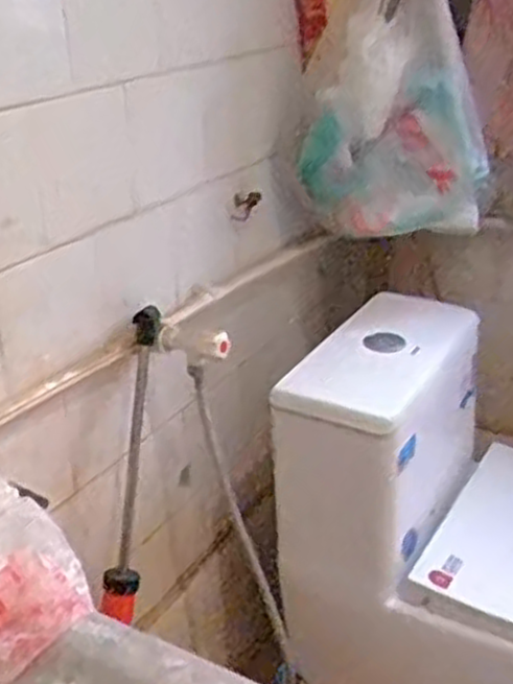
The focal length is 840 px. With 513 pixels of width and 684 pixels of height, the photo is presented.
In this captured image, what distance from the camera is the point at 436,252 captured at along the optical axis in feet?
3.887

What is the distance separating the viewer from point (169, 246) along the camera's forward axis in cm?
100.8

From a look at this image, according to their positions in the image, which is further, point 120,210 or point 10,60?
point 120,210

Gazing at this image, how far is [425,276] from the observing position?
1261 millimetres

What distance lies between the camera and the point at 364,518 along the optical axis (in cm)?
101.1

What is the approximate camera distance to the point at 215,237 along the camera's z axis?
1.073 metres

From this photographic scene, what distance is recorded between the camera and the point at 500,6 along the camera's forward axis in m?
0.975

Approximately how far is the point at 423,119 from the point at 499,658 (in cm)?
64.0

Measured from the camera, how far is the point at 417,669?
1.052 meters

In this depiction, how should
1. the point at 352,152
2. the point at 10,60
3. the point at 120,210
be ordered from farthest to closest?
the point at 352,152, the point at 120,210, the point at 10,60

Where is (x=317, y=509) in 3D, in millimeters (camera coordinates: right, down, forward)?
(75, 207, 1037)

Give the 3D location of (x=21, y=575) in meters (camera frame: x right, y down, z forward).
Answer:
(-0.154, 0.153, 0.547)

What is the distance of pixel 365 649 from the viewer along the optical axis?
1077 millimetres

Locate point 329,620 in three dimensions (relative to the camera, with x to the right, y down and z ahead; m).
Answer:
(0.095, 0.362, 1.090)

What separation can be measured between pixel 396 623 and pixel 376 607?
0.101 feet

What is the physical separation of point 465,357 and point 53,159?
609mm

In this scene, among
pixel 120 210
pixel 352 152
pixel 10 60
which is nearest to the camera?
pixel 10 60

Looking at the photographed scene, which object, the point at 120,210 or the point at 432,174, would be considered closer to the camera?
the point at 120,210

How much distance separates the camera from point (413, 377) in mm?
1060

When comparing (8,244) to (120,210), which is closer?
(8,244)

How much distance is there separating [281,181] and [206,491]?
1.411 ft

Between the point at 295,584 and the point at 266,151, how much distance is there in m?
0.562

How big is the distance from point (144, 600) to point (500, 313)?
70.5 cm
